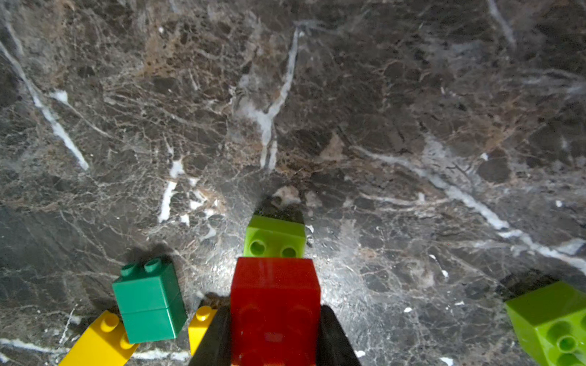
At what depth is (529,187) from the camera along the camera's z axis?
143 millimetres

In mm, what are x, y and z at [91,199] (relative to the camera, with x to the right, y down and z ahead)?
(-127, 9, 144)

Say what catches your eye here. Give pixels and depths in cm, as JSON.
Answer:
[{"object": "small lime brick", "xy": [274, 239], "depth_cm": 12.9}, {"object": "red lego brick", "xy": [274, 291], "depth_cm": 8.6}]

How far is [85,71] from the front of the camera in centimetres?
12.9

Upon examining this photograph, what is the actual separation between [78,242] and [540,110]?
0.275 meters

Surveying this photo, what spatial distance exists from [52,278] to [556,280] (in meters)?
0.311

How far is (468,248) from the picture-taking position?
150mm

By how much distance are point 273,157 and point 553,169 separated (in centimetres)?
14.7

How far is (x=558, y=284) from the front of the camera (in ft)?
0.496

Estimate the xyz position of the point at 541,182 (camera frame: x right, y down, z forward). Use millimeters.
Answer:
(131, -1, 142)

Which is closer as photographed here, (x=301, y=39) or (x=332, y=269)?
(x=301, y=39)

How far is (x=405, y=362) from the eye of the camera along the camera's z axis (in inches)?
6.46

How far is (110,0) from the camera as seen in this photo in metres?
0.123

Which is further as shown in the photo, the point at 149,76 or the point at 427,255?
the point at 427,255

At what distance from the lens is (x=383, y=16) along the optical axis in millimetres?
126

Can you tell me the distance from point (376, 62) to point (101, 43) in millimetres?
151

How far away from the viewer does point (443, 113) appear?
13.5 cm
